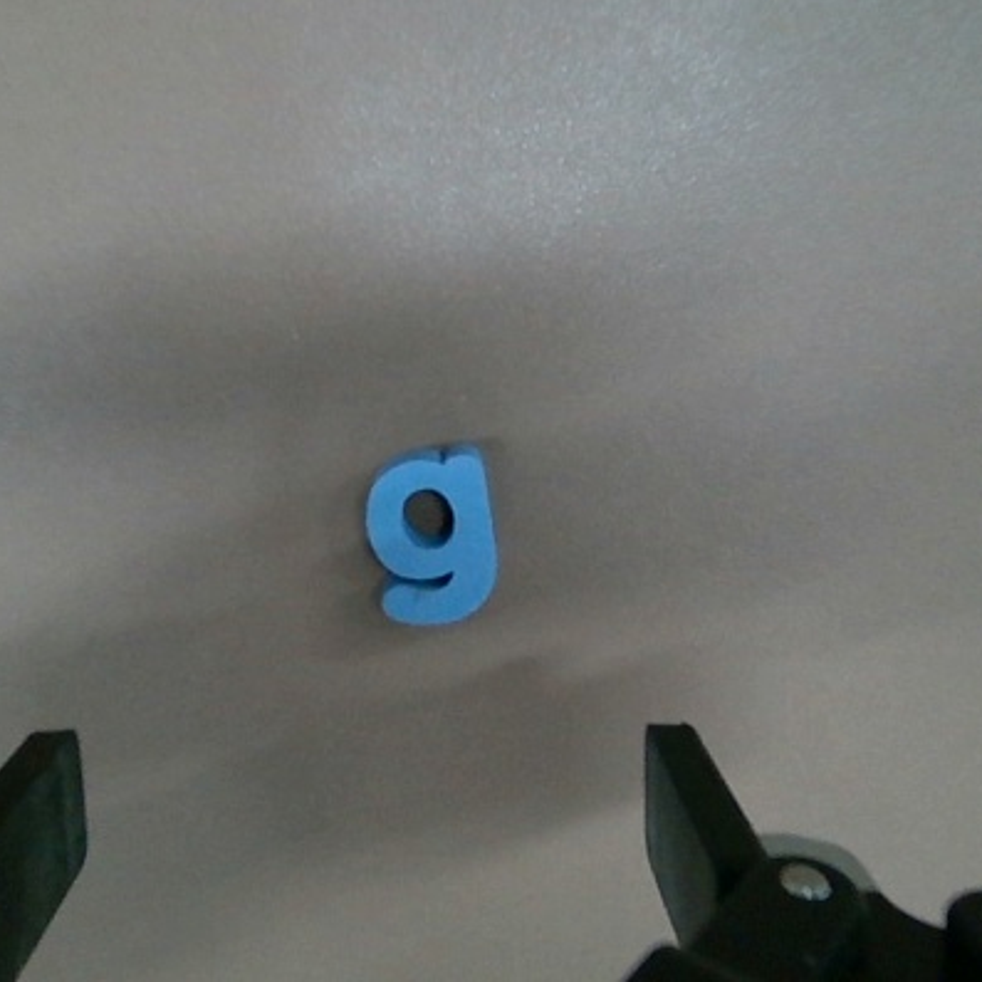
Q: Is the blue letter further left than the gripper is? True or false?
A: False
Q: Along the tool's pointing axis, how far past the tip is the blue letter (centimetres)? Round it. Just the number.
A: 2
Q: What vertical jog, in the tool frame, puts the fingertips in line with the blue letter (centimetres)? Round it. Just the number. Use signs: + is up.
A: 2
